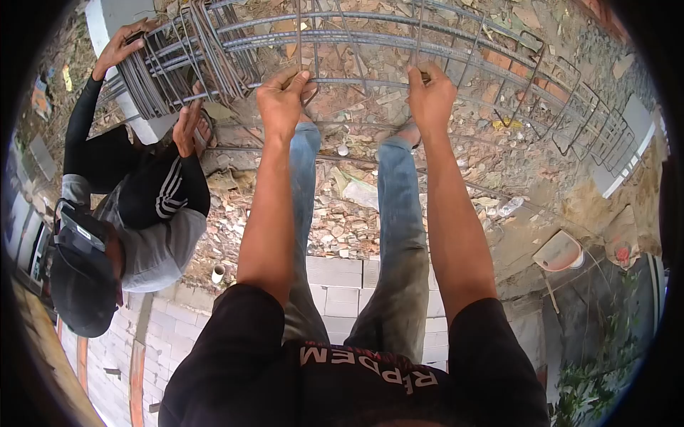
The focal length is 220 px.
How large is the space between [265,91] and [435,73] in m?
0.276

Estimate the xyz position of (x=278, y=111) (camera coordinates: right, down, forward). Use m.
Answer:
(-0.094, -0.148, 0.297)

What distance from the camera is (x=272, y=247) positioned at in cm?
30.1

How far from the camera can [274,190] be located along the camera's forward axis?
308 millimetres

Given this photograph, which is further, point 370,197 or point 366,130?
point 370,197

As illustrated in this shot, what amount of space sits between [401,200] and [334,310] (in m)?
0.912

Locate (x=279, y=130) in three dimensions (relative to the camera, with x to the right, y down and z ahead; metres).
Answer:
(-0.091, -0.119, 0.303)

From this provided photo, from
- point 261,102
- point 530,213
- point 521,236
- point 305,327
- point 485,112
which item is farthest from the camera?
point 521,236

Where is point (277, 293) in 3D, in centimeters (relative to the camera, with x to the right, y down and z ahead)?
(-9.6, 12.5, 30.4)

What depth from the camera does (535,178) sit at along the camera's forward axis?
76.2 cm

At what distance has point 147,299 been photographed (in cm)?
193.0

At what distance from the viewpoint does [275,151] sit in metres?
0.306

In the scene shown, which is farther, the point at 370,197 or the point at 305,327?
the point at 370,197

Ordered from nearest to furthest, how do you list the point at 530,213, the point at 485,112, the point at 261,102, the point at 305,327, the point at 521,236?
the point at 261,102, the point at 305,327, the point at 485,112, the point at 530,213, the point at 521,236

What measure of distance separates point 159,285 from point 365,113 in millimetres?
790

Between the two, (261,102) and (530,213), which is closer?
(261,102)

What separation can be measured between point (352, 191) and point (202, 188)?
0.618 meters

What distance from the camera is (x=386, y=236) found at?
555 millimetres

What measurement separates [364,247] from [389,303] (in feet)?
2.939

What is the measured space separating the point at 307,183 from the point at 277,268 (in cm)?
29.6

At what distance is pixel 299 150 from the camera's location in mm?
585

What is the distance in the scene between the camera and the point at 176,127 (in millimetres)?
398

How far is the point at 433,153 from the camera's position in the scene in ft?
1.015
